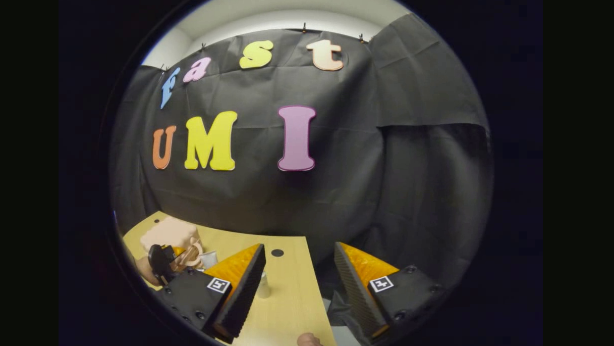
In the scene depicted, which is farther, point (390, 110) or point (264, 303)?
point (390, 110)

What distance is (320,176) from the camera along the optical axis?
75.8 centimetres

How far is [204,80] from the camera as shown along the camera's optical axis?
644mm

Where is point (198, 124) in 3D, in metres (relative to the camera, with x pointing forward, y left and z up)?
(0.671, 0.535, 0.290)

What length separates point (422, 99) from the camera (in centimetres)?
51.0

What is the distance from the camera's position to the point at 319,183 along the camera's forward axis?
29.99 inches

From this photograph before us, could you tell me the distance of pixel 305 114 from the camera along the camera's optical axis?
71.2 centimetres

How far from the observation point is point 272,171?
727mm

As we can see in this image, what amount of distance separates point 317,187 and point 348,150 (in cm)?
24.5

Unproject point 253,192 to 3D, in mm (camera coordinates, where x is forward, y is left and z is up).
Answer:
(727, 246, -99)

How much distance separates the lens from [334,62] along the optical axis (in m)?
0.717

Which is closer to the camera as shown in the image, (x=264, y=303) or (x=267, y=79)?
(x=264, y=303)

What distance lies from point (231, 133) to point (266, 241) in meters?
0.603

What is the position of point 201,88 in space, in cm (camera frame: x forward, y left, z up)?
(64.9, 55.7, 54.0)

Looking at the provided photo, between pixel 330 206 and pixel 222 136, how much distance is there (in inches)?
25.17

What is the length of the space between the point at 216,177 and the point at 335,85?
77.0 centimetres

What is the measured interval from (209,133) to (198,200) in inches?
15.34

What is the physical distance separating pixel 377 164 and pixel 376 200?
0.211 m

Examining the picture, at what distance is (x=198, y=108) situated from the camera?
669 mm

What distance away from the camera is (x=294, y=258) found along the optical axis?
0.601 m
